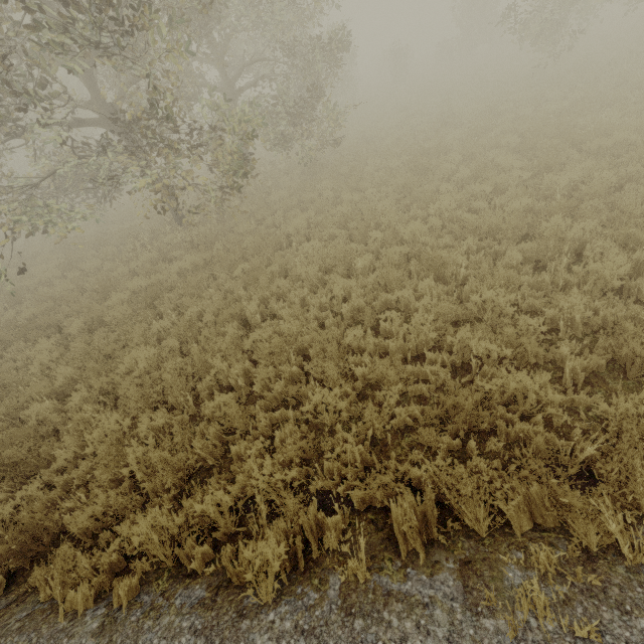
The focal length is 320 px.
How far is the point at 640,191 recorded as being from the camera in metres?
6.08

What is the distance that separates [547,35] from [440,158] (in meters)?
11.1

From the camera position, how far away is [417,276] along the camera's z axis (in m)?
6.56

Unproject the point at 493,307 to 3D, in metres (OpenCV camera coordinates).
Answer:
(2.74, -0.23, 5.14)

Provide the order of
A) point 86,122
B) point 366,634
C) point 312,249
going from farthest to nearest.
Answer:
point 86,122 > point 312,249 > point 366,634

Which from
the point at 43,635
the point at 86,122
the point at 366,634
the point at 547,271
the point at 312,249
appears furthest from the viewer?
the point at 86,122

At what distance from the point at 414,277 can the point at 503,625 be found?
17.2ft

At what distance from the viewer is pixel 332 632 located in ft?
8.51

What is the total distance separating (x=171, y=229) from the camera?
1209 cm

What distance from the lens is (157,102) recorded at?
6164 millimetres

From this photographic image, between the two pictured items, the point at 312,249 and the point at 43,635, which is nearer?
the point at 43,635

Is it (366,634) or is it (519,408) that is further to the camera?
(519,408)

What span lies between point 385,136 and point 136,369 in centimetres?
1539

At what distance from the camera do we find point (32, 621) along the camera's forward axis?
335 cm

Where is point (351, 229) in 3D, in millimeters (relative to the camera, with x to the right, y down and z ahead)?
(806, -2500, 8742)

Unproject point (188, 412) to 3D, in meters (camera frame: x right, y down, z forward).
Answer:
(-2.26, 1.53, 5.45)

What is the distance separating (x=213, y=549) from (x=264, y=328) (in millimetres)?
3758

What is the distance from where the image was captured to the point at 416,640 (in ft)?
7.96

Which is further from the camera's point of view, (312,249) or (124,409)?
(312,249)

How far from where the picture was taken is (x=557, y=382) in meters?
4.21

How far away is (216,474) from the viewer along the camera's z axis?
14.0 ft

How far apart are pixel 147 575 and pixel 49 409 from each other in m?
4.13

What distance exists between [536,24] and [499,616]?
20965 mm
